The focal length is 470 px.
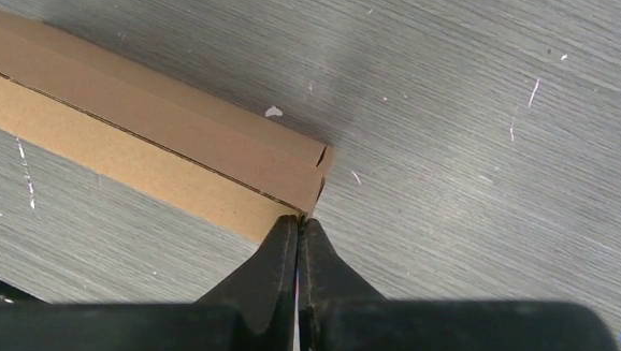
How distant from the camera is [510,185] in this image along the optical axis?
28.2cm

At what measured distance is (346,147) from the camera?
0.286 metres

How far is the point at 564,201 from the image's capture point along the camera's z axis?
0.281m

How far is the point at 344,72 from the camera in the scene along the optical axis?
0.911 feet

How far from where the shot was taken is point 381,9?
0.882ft

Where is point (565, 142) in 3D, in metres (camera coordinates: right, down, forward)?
(0.151, -0.020, 0.274)

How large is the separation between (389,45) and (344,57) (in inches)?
1.07

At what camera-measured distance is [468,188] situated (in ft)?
0.934

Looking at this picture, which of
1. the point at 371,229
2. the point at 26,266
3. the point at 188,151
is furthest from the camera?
the point at 26,266

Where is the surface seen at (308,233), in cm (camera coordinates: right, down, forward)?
(0.0, 1.6, 12.6)

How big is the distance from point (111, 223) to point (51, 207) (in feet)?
0.144

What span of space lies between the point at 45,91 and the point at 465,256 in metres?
0.246

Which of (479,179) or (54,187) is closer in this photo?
(479,179)

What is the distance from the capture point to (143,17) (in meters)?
0.282

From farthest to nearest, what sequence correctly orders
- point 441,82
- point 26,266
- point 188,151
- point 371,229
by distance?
point 26,266 → point 371,229 → point 441,82 → point 188,151

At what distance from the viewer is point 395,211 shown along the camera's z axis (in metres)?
0.292

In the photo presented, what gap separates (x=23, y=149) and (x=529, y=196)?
32.7 cm

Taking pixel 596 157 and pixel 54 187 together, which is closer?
pixel 596 157

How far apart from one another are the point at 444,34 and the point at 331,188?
113 mm

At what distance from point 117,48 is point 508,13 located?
0.235 m

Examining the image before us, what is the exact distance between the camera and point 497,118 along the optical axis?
275 millimetres

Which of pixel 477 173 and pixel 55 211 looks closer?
pixel 477 173

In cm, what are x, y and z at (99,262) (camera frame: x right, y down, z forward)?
(-14.5, 6.0, 31.7)
